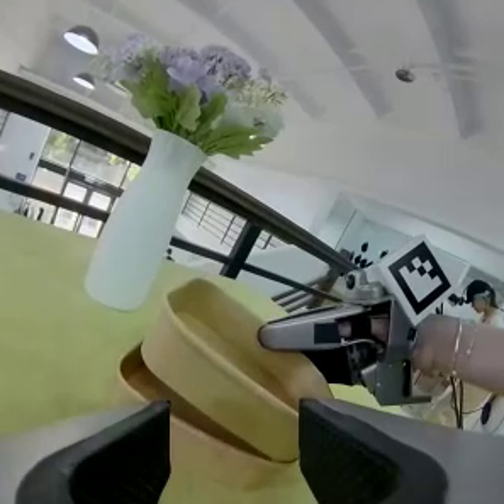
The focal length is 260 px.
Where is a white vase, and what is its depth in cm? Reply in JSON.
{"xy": [133, 241], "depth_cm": 30.8}
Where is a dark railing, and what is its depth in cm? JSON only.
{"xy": [258, 218], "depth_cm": 86.5}
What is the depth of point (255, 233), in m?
0.911
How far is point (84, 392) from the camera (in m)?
0.185
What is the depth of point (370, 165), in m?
3.817
